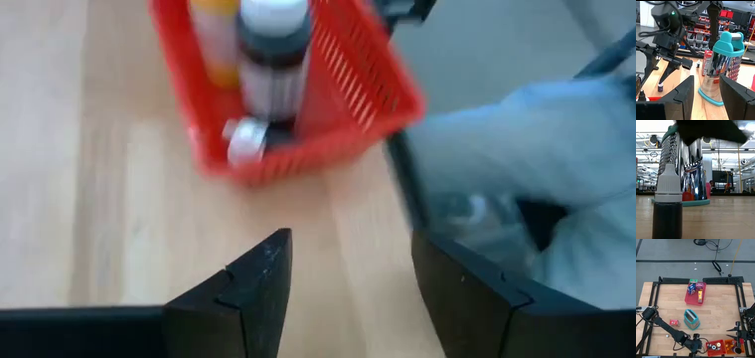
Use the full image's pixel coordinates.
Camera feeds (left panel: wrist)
The lateral move that lines the hand up with the red bin at (297,110) is 2.3 centimeters left.
The along-axis distance from the fingertips to the red bin at (297,110) works out to 8.8 centimeters.
From the hand camera's perspective, the red bin at (297,110) is offset from the gripper centerline by 3.2 centimeters up.
